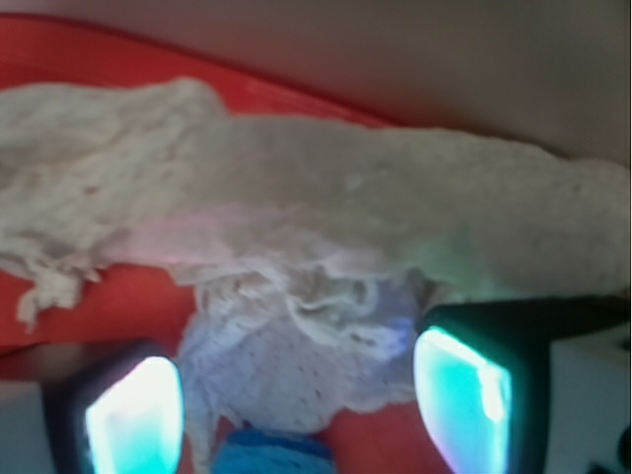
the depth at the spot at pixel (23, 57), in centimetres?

8.1 centimetres

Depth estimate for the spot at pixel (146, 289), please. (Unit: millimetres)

76 millimetres

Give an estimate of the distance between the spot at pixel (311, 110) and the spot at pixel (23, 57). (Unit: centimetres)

8.2 centimetres

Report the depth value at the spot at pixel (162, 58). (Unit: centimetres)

8.1 centimetres

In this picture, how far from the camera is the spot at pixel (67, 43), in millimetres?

81 millimetres

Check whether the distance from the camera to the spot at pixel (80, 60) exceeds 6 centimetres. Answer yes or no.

yes

